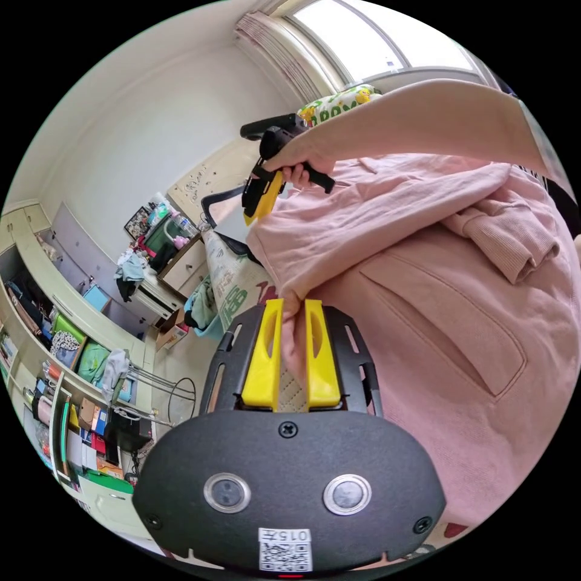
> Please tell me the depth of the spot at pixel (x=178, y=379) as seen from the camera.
1353 millimetres.
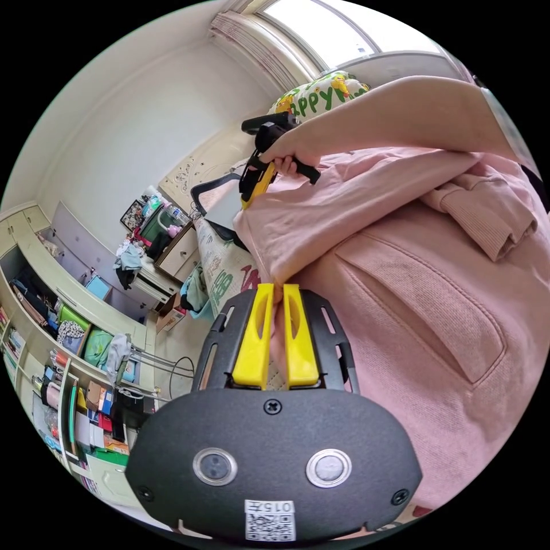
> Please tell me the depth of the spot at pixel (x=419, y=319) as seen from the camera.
106 millimetres.
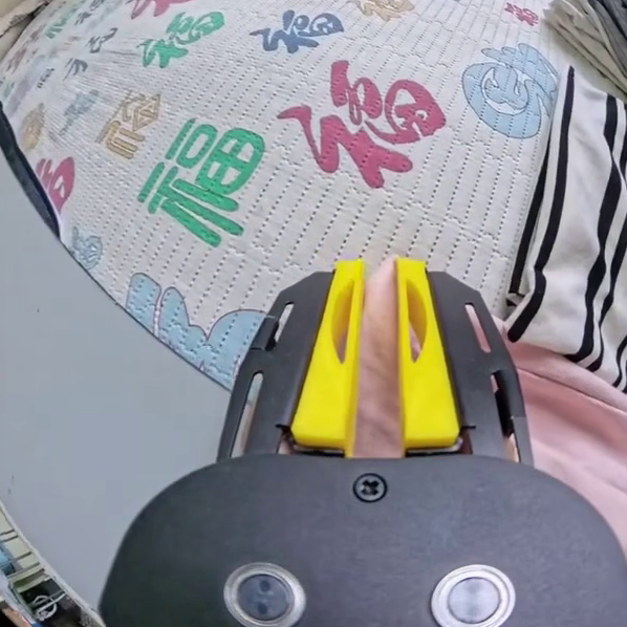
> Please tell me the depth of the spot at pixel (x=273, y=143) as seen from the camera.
266 millimetres.
